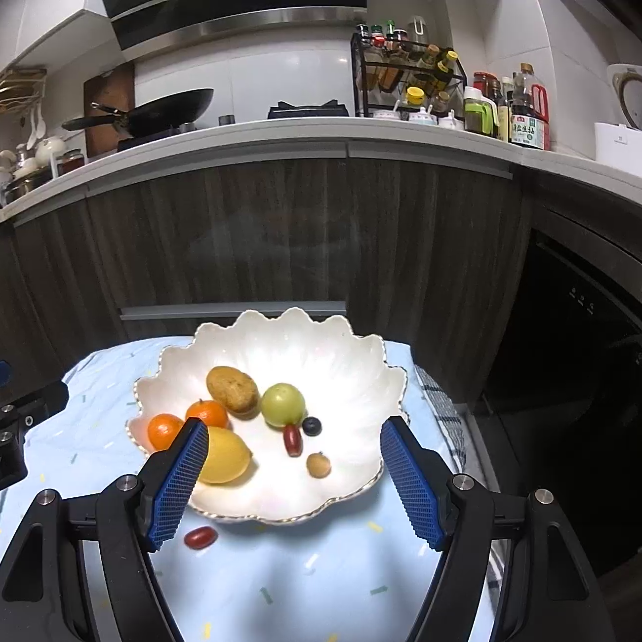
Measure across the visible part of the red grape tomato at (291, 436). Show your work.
Physical size ≈ 3.3 cm
Edge pixels: (289, 425), (296, 457)
Size in the image = √((296 − 289)² + (457 − 425)²) = 33 px
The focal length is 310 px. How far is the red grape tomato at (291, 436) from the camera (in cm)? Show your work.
Distance from the camera = focal length × physical size / size in the image = 310 × 3.3 / 33 = 31.0 cm
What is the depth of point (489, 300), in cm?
61.0
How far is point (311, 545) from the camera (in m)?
0.217
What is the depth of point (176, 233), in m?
0.584
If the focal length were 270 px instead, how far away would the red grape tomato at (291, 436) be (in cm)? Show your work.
Distance from the camera = focal length × physical size / size in the image = 270 × 3.3 / 33 = 27.0 cm
